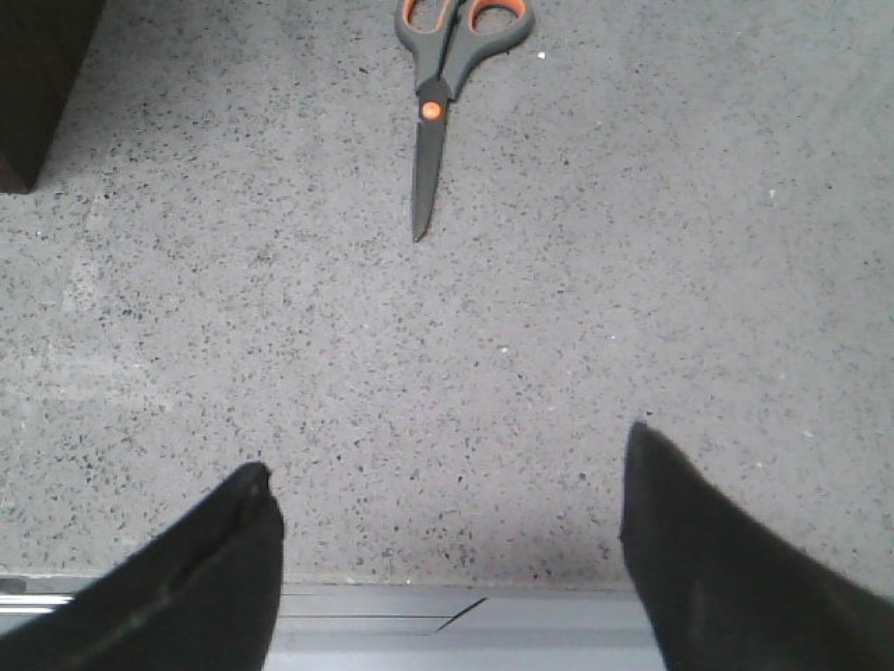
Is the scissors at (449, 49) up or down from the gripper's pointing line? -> up
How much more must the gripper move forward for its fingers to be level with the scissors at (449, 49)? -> 32.8 cm
